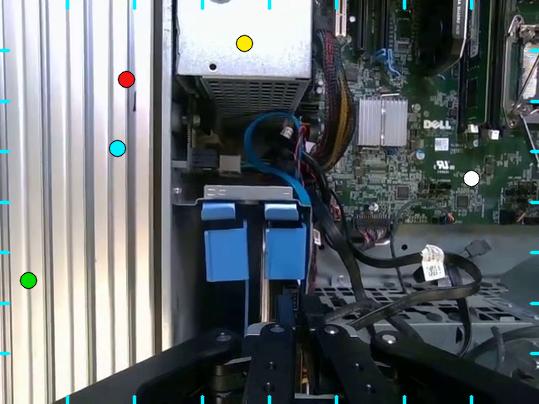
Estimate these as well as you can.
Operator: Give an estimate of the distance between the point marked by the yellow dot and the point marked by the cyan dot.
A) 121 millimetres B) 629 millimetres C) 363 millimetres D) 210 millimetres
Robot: D)
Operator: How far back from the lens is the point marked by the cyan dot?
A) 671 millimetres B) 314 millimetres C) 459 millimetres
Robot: B)
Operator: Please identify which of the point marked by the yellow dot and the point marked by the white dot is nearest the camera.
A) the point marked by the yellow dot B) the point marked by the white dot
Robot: A)
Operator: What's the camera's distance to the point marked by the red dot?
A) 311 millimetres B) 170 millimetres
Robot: A)
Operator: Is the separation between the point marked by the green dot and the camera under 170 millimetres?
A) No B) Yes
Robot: A)
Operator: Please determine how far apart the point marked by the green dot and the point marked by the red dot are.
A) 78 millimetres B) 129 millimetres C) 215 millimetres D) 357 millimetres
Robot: C)
